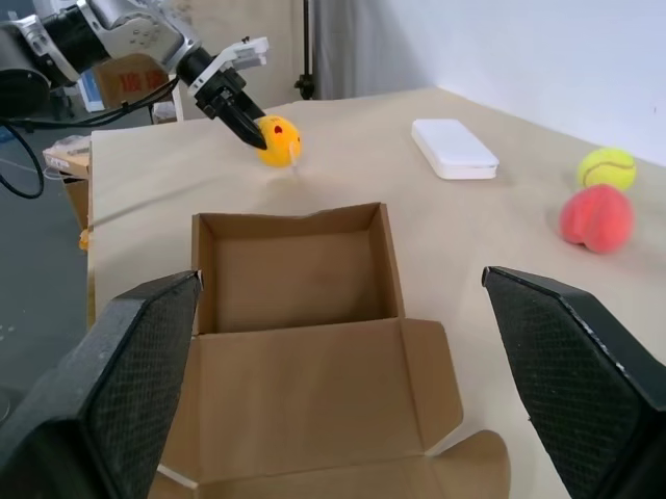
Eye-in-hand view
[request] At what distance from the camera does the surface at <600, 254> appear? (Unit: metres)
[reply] 0.429 m
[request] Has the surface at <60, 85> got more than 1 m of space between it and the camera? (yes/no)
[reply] no
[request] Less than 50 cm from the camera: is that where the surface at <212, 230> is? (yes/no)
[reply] yes
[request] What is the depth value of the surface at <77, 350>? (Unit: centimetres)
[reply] 6.2 cm
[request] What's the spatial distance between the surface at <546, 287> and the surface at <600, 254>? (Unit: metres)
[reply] 0.431 m
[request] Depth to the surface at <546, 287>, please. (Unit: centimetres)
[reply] 7.7 cm
